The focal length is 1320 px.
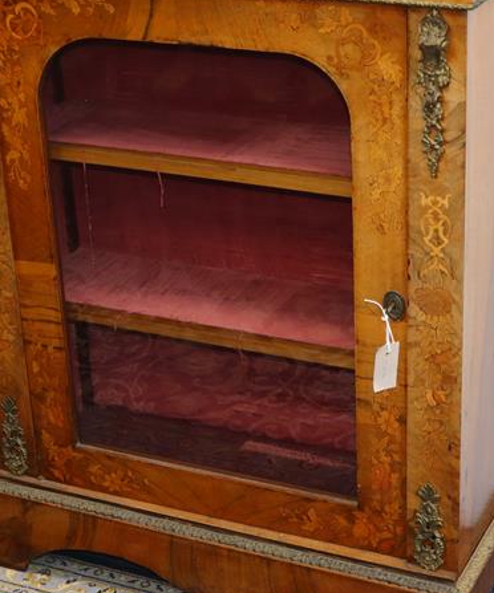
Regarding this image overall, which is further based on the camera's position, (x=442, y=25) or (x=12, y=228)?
(x=12, y=228)

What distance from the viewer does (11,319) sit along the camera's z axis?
5.65 ft

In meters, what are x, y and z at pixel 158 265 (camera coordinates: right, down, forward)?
(-0.11, -0.04, 1.67)

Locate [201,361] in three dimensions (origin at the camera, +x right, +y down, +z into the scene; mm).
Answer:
(-58, 82, 1679)

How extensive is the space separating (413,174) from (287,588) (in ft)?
1.90

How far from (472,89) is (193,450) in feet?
2.01

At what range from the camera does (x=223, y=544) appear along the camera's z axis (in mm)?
1696

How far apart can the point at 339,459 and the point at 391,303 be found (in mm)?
235

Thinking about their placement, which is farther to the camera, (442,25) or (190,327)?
(190,327)

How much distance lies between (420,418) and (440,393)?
43 mm

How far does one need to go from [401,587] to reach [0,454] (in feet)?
1.91

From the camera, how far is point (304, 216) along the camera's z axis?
60.8 inches

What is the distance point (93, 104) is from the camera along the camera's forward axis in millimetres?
1588

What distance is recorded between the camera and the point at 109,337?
171cm

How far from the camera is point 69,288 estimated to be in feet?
5.55

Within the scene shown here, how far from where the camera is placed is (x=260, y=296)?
1628 millimetres

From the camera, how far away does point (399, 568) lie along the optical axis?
1612 mm

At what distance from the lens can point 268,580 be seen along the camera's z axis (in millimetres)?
1689

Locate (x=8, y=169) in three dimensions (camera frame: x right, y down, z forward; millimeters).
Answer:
(-294, -157, 1631)

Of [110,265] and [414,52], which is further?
[110,265]

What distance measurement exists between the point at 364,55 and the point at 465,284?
0.28 metres
